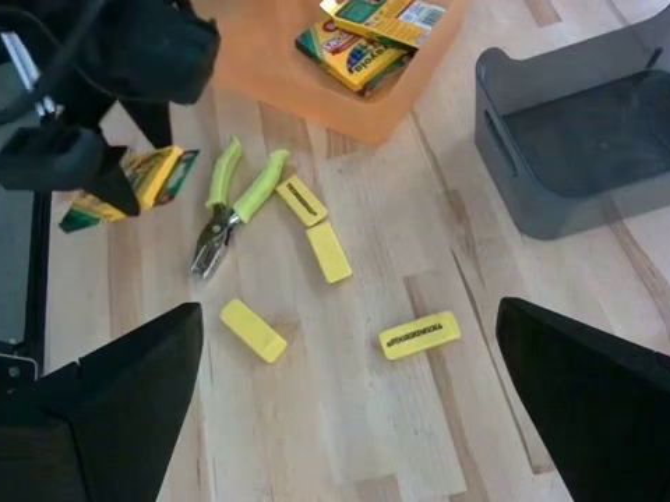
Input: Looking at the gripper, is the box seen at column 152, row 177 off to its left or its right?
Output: Left
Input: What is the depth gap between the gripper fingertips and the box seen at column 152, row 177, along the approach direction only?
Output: 25.5 centimetres
